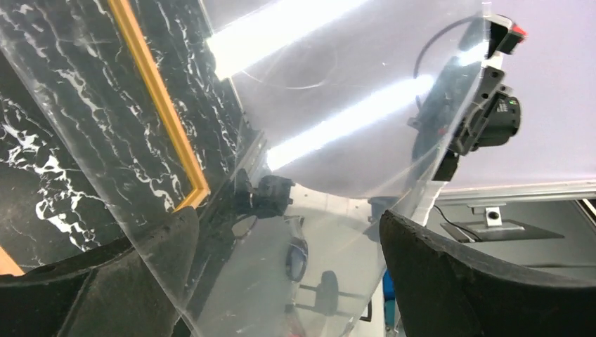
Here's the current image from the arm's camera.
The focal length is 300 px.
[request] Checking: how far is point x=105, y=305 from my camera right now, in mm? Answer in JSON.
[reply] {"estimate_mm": 73}
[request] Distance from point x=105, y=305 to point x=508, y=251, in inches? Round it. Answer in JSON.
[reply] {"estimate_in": 143}
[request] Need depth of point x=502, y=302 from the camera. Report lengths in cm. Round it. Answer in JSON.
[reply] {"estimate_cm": 6}
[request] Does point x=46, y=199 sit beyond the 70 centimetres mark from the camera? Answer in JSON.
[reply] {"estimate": false}
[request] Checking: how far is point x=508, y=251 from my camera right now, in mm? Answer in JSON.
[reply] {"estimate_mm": 2914}
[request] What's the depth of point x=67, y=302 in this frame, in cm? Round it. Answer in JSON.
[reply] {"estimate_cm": 6}
